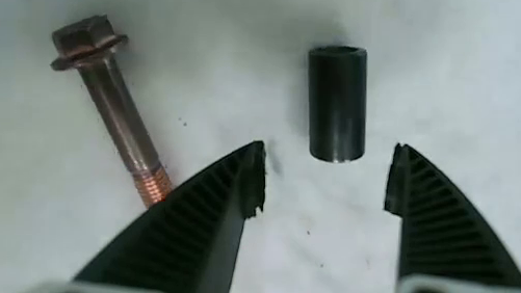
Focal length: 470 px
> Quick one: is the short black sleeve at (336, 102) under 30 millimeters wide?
yes
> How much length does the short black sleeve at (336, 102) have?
35 millimeters
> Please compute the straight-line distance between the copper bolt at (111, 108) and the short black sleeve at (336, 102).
62 millimeters
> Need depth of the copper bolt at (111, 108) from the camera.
127 millimeters
